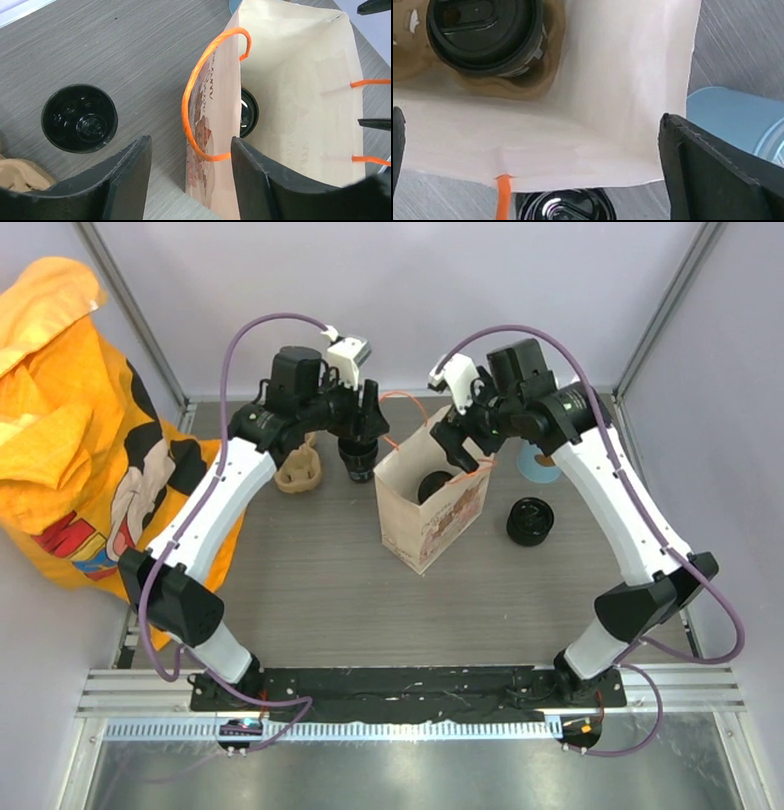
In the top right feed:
Q: I need to line up with the takeout coffee @ column 485, row 15. How far sideways?
A: left: 3.5 cm
Q: what depth is the takeout coffee @ column 485, row 15 at
A: around 31.9 cm
